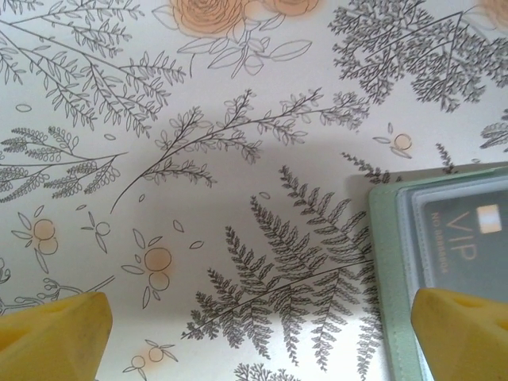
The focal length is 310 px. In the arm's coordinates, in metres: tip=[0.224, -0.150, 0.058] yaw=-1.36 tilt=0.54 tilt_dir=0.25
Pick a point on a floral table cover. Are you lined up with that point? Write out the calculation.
Floral table cover: at (196, 147)
Where the gripper would land: (264, 275)
Error right in the image ≈ -0.032 m
Error up in the image ≈ 0.061 m
Image right, in the arm's axes = (cos(yaw), sin(yaw)) = (cos(-1.36), sin(-1.36)) = (0.209, -0.978)
Image up, in the arm's axes = (-sin(yaw), cos(yaw)) = (0.978, 0.209)
Move = error right · image right + error up · image up = -0.032 · (0.209, -0.978) + 0.061 · (0.978, 0.209) = (0.053, 0.044) m
Target = tip + move = (0.224, -0.150) + (0.053, 0.044) = (0.277, -0.106) m
Length of the move = √(0.053² + 0.044²) = 0.069 m
Lined up (within 0.02 m)? 0.069 ≥ 0.02, so no
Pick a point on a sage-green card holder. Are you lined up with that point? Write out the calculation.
Sage-green card holder: at (440, 236)
Where the gripper would land: (264, 275)
Error right in the image ≈ 0.073 m
Error up in the image ≈ 0.018 m
Image right, in the arm's axes = (cos(yaw), sin(yaw)) = (cos(-1.36), sin(-1.36)) = (0.209, -0.978)
Image up, in the arm's axes = (-sin(yaw), cos(yaw)) = (0.978, 0.209)
Move = error right · image right + error up · image up = 0.073 · (0.209, -0.978) + 0.018 · (0.978, 0.209) = (0.033, -0.068) m
Target = tip + move = (0.224, -0.150) + (0.033, -0.068) = (0.257, -0.218) m
Length of the move = √(0.033² + (-0.068)²) = 0.076 m
Lined up (within 0.02 m)? 0.076 ≥ 0.02, so no
